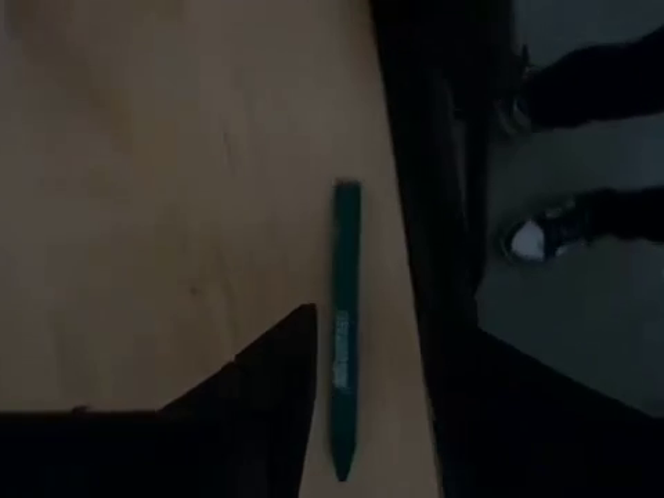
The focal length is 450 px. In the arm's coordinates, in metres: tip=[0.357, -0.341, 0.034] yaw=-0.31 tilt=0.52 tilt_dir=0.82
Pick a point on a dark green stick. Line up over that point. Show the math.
Dark green stick: pixel (346, 271)
Spot straight below the gripper: (341, 325)
Error right in the picture ~ 0.001 m
Error up in the picture ~ 0.017 m
Picture right, in the arm's axes = (cos(yaw), sin(yaw)) = (cos(-0.31), sin(-0.31)) = (0.952, -0.305)
Picture up, in the arm's axes = (-sin(yaw), cos(yaw)) = (0.305, 0.952)
Move = error right * picture right + error up * picture up = 0.001 * (0.952, -0.305) + 0.017 * (0.305, 0.952) = (0.006, 0.016) m
Goal = tip + move = (0.357, -0.341) + (0.006, 0.016) = (0.363, -0.325) m
Length of the move = sqrt(0.006**2 + 0.016**2) = 0.017 m
Lined up to begin with (within 0.02 m)? 0.017 < 0.02, so yes
